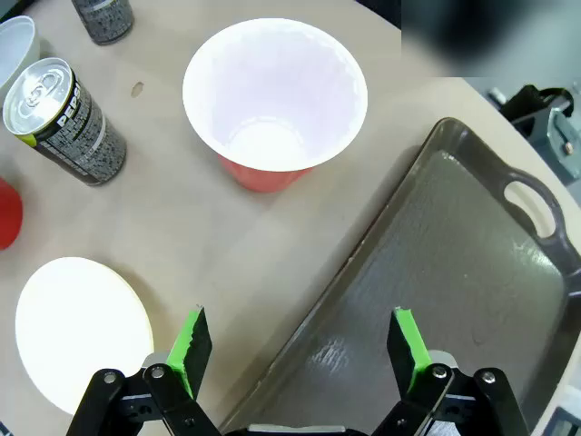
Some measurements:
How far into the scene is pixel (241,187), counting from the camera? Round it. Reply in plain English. Around 26 centimeters.
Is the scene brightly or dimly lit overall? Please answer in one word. Brightly
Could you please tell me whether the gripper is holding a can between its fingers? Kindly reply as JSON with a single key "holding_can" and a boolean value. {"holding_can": false}
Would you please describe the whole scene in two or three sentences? A light-coloured table is seen from above, with a large dark tray with a handle on the right and a container that is red outside and white inside near the top. On the left are a dark Pepsi can, a round white object, and some partly visible items at the edge. Two black gripper fingers with bright green tips reach in from the bottom.
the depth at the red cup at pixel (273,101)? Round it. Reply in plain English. Approximately 23 centimeters.
